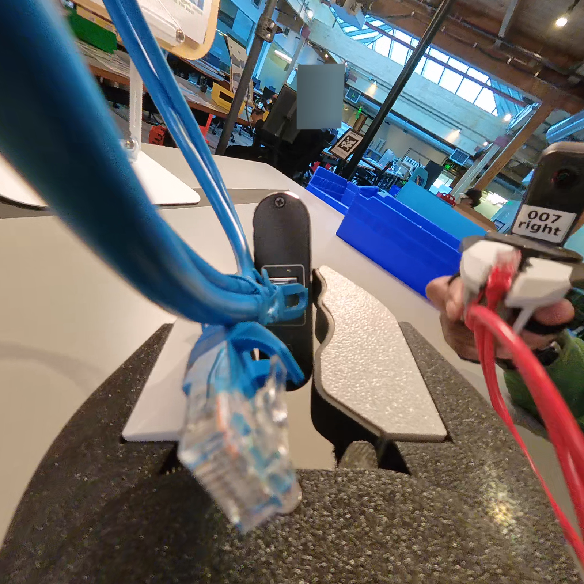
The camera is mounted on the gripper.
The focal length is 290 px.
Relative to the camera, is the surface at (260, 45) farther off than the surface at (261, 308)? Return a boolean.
True
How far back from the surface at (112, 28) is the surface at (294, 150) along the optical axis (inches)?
24.9 in
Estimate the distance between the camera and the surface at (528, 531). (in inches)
1.9 in
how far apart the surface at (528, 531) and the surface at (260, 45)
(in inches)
32.3 in
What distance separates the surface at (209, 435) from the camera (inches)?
2.1 in
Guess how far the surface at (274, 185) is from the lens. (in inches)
27.2 in
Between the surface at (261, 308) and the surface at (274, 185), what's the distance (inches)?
26.0 in
